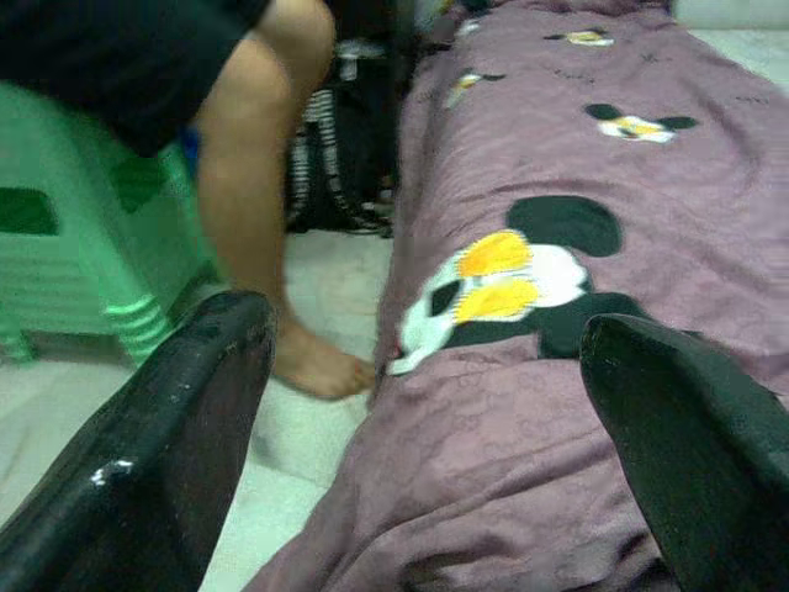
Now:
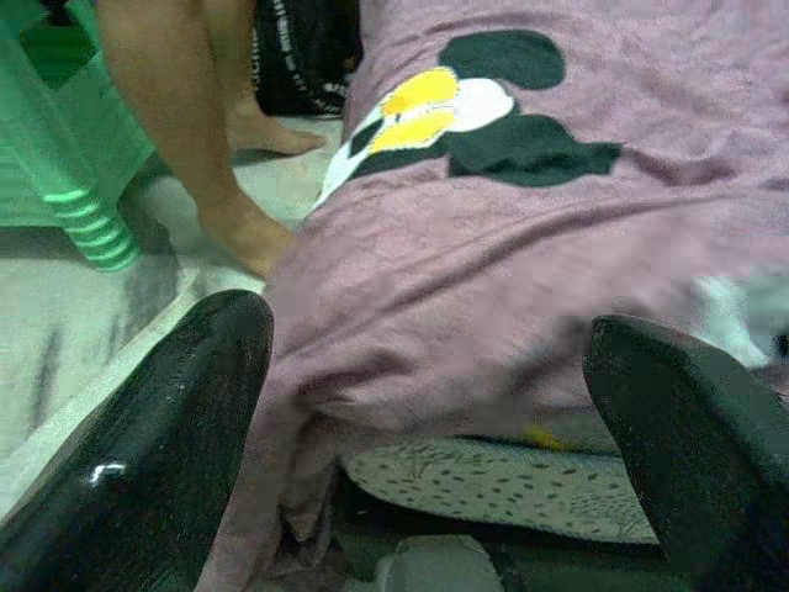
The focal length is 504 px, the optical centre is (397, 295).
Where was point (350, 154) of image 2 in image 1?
[431, 313]
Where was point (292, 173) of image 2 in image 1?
[330, 285]
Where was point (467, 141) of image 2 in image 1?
[555, 318]
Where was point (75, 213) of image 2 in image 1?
[132, 324]
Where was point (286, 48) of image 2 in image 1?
[332, 172]
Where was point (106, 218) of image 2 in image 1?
[158, 329]
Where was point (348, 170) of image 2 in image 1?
[435, 334]
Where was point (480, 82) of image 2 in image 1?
[550, 249]
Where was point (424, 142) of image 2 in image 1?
[513, 316]
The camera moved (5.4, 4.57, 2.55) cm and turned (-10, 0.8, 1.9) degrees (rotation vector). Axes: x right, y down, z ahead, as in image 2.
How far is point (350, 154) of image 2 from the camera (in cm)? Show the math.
In image 1: (431, 313)
Lens distortion: small
Corrected for the turn = (431, 313) rotated by (10, -0.8, -1.9) degrees = (423, 224)
Parallax in x = 423 - 350 = 73 px
Pixels from centre = 423 - 397 = 26 px
Depth = (focal length * move right - pixels from centre * move ahead) / parallax = (504 * 5.4 - 26 * 2.55) / 73 = (2721.6 - 66.3) / 73 = 2655.3 / 73 = 36.4 cm
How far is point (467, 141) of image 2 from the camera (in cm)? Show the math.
In image 1: (555, 318)
Lens distortion: small
Corrected for the turn = (555, 318) rotated by (10, -0.8, -1.9) degrees = (548, 225)
Parallax in y = 225 - 141 = 84 px
Pixels from centre = 225 - 295 = -70 px
Depth = (focal length * move down - pixels from centre * move ahead) / parallax = (504 * 4.57 - (-70) * 2.55) / 84 = (2303.28 - (-178.5)) / 84 = 2481.78 / 84 = 29.5 cm
